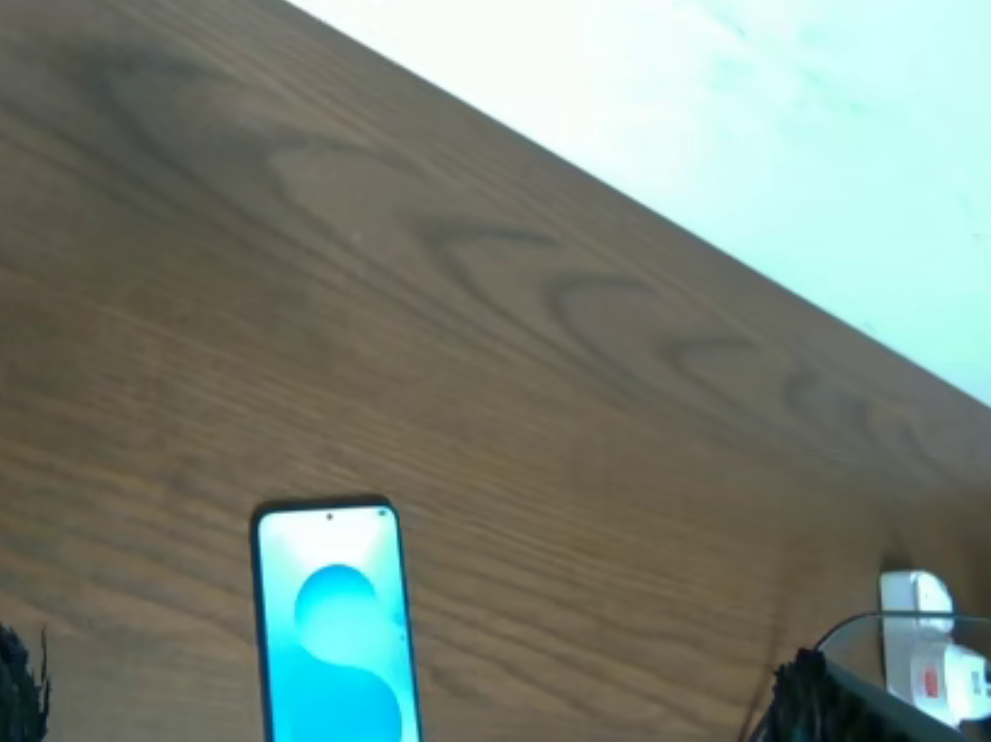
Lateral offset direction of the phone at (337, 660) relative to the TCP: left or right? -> left
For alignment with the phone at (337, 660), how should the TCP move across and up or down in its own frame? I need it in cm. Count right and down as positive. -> -3.1, 18.7
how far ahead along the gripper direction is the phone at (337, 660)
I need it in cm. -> 20.8
